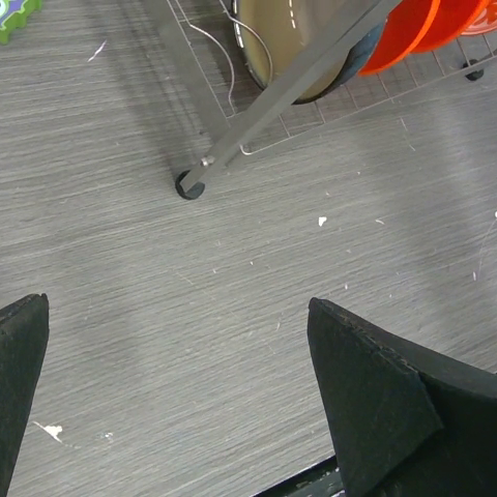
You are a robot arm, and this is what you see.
(1) Along the gripper's axis, how far is the orange bowl @ (447, 26) ahead of the jaws?
Solution: Around 28.1 centimeters to go.
(2) My fingers vs the dish rack @ (253, 121): how far apart, left to right?
Solution: About 4.4 centimeters right, I think.
(3) How much does the wrist need to advance for the fingertips to be even with the dish rack @ (253, 121)?
Solution: Around 14.9 centimeters forward.
(4) Is the orange bowl @ (447, 26) rightward of where the gripper currently is? Yes or no?
Solution: Yes
